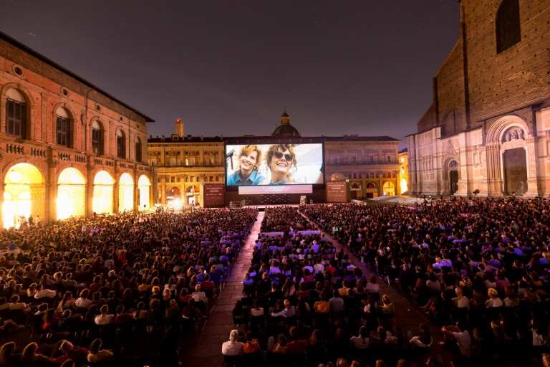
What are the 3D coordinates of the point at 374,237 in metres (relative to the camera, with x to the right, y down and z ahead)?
(4.74, 2.56, 12.72)

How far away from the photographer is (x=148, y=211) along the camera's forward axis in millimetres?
37438

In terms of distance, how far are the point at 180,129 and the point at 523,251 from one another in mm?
65288

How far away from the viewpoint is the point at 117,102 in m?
35.3

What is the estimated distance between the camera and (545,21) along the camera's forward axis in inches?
1013

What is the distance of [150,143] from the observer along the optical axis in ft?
198

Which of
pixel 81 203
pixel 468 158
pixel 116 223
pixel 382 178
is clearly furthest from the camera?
pixel 382 178

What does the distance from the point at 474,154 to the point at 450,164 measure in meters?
4.99

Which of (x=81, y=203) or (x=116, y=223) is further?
(x=81, y=203)

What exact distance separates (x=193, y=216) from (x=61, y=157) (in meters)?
14.3

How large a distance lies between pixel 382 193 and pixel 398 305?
5964 cm

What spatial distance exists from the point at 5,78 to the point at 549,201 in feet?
143

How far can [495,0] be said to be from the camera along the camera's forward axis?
31469 mm

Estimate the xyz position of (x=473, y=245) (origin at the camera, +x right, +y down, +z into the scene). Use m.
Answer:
(7.94, 2.48, 10.76)

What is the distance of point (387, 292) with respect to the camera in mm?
8977

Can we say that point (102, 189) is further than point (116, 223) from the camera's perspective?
Yes

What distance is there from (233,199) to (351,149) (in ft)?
113

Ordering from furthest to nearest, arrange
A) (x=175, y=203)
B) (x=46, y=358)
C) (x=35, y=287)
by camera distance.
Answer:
(x=175, y=203)
(x=35, y=287)
(x=46, y=358)

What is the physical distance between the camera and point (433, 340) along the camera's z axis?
602cm

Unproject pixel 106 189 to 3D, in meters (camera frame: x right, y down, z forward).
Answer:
(-21.30, 0.77, 33.88)

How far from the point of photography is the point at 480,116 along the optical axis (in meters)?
33.9

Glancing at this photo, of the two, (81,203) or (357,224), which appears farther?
(81,203)

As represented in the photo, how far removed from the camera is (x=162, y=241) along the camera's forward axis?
553 inches
